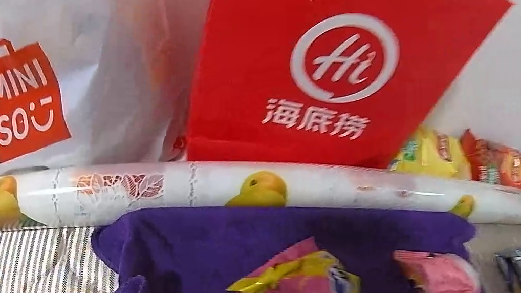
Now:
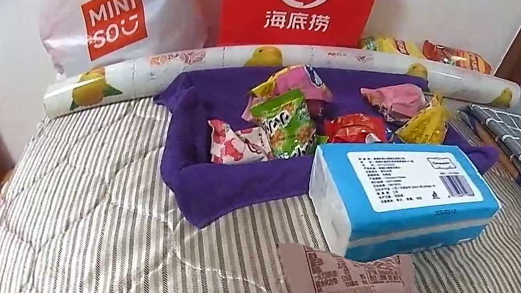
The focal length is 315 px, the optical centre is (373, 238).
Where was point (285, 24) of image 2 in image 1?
[297, 122]
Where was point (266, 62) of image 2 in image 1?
[260, 202]
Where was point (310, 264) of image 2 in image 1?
moved
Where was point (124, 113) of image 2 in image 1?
[54, 258]
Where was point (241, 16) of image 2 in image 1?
[226, 101]
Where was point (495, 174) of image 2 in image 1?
out of view
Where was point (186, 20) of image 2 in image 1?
[135, 101]
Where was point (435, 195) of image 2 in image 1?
out of view
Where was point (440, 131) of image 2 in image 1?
out of view
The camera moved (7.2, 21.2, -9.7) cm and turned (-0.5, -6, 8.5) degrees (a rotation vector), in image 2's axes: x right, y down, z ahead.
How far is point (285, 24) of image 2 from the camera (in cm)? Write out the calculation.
Same point in image 1: (297, 122)
Lens distortion: too large to triangulate
Estimated depth ~ 36.5 cm
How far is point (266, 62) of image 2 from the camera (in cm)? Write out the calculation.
Same point in image 1: (260, 202)
Lens distortion: too large to triangulate
Estimated depth ~ 35.0 cm
